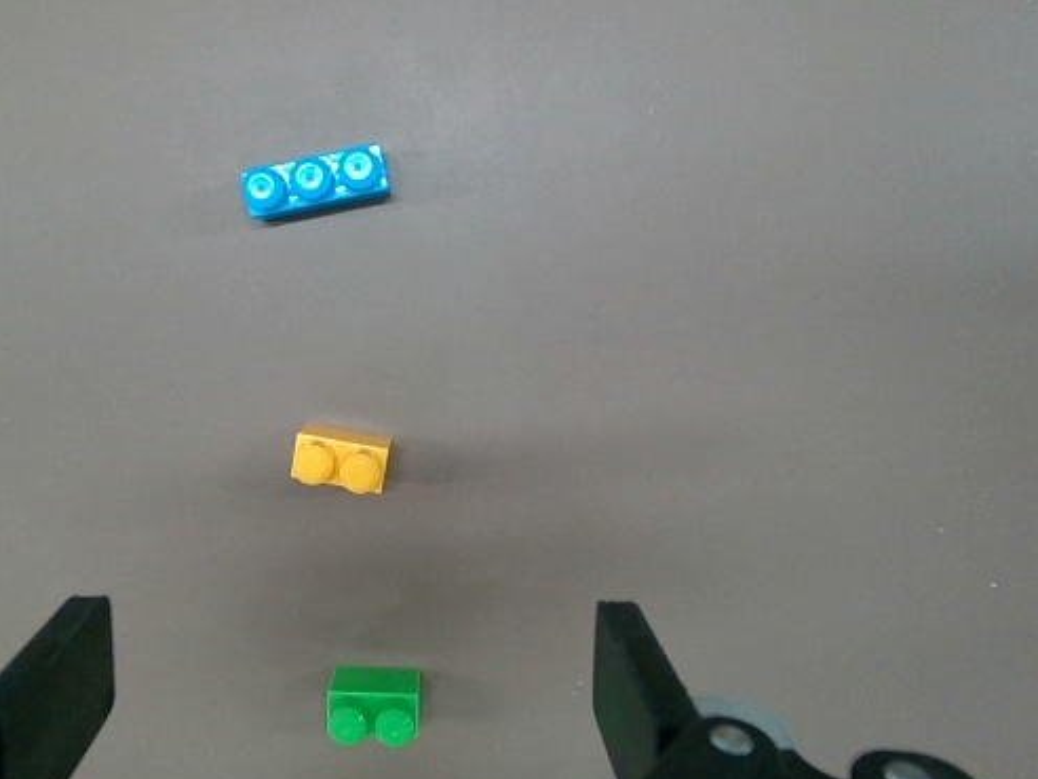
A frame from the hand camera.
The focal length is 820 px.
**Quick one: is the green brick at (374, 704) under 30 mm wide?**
Nope.

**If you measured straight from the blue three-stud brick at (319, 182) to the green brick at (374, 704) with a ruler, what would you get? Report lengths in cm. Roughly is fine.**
Around 35 cm.

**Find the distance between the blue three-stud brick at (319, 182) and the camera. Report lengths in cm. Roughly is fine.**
Around 53 cm.

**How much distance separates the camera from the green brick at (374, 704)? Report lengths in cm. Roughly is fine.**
Around 55 cm.

